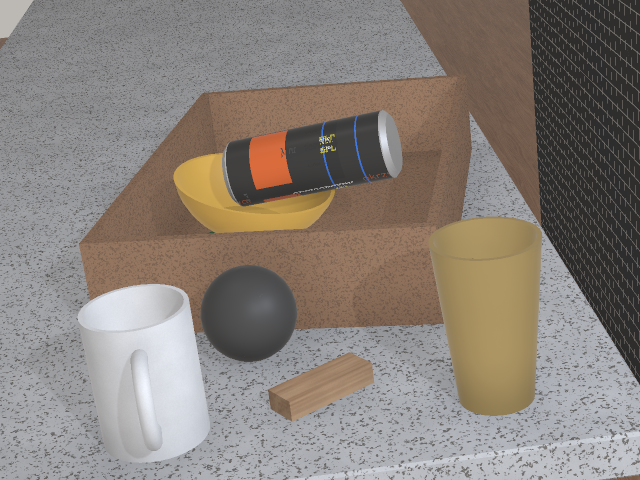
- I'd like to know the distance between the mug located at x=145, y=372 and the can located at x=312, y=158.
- 11.7 inches
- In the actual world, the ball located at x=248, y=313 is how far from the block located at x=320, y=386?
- 2.9 inches
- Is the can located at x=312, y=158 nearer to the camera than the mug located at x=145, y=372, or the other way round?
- the mug
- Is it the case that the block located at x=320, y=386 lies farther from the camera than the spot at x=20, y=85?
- nope
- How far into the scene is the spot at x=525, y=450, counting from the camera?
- 30.1 inches
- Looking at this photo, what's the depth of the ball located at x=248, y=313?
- 34.2 inches
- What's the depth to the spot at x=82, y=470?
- 31.5 inches
